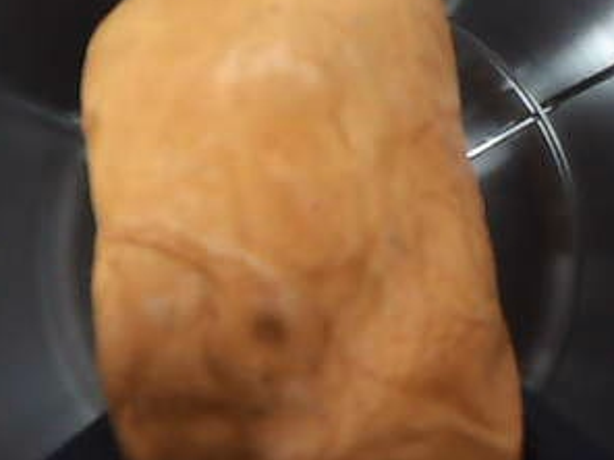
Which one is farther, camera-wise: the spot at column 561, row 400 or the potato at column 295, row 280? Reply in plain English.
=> That would be the spot at column 561, row 400.
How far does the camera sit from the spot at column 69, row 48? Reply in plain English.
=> Estimated at 15.9 cm.
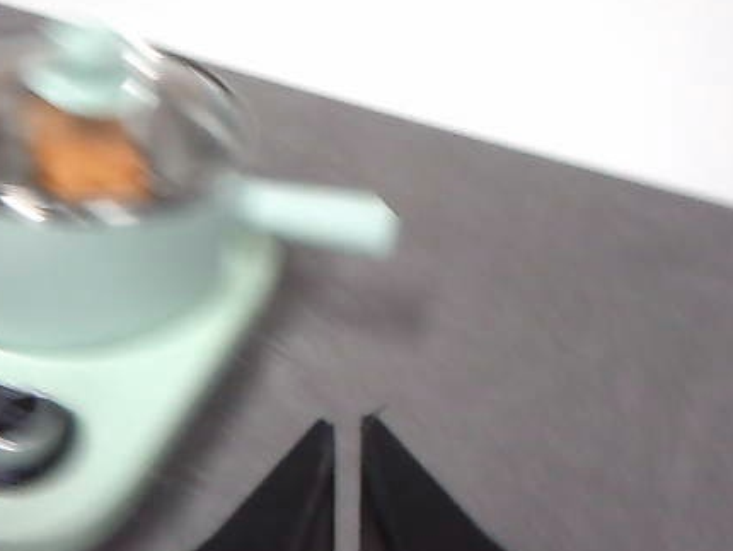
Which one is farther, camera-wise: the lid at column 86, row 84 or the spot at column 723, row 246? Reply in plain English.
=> That would be the spot at column 723, row 246.
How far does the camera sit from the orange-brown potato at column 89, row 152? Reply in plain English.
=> Estimated at 36.5 cm.
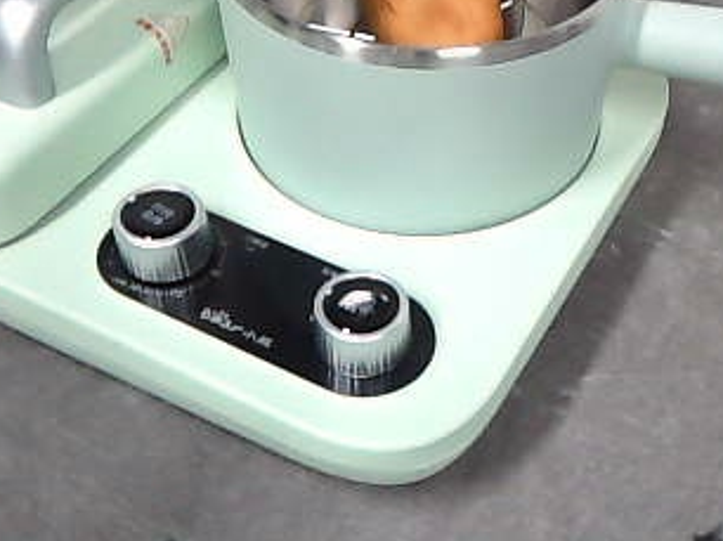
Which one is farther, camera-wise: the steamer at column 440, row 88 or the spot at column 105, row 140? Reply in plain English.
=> That would be the spot at column 105, row 140.
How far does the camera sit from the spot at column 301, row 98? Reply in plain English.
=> Estimated at 37.8 cm.
